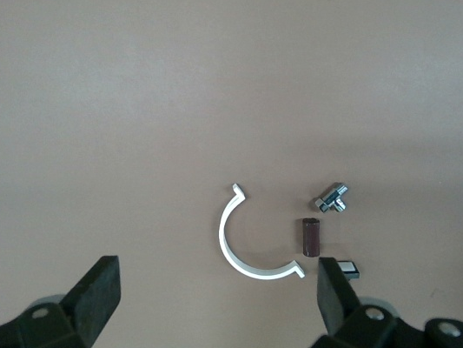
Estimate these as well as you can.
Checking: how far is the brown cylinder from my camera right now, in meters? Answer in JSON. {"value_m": 0.573}
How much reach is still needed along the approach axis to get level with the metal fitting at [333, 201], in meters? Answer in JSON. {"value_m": 0.402}
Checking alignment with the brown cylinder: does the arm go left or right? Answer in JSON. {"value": "right"}
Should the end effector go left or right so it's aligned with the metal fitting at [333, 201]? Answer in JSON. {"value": "right"}
